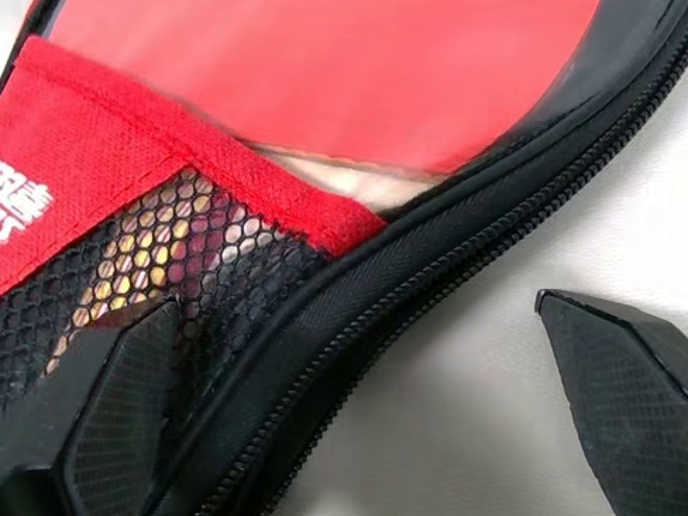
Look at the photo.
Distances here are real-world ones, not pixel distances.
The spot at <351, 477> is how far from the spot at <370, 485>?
0.4 centimetres
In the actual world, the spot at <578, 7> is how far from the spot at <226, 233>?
8.3 centimetres
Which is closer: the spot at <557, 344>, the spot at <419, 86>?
the spot at <557, 344>
